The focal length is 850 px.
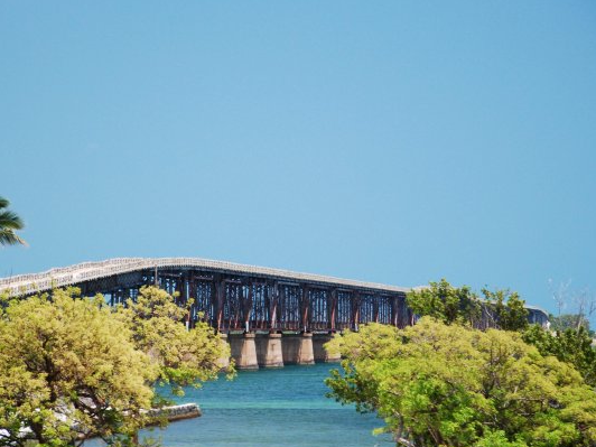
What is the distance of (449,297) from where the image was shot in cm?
3062

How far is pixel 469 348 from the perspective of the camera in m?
21.5

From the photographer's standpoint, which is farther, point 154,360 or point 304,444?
point 304,444

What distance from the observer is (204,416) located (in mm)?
76266

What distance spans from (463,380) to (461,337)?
5.94 ft

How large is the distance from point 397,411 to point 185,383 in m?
6.51

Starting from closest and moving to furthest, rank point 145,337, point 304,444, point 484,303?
1. point 145,337
2. point 484,303
3. point 304,444

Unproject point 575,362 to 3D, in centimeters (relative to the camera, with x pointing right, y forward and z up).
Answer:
(814, 2505, -408)

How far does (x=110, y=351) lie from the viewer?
20284mm

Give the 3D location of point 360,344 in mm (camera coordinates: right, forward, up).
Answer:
(1894, 25816, -3692)

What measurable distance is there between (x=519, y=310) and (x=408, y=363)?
9517 millimetres

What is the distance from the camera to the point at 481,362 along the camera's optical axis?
70.3ft

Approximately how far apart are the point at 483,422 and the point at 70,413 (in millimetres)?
10305

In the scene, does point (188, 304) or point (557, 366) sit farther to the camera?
point (188, 304)

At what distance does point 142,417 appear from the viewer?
21361 mm

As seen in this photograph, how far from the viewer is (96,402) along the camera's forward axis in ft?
68.9

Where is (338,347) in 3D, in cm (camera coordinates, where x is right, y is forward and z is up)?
(123, 2539, -373)

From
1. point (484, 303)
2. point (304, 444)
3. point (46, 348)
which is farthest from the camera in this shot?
point (304, 444)

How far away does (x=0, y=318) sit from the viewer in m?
23.7

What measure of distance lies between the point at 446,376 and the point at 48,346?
384 inches

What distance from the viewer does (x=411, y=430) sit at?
2327 centimetres

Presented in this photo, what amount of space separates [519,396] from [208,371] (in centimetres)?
891

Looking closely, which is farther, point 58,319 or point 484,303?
point 484,303
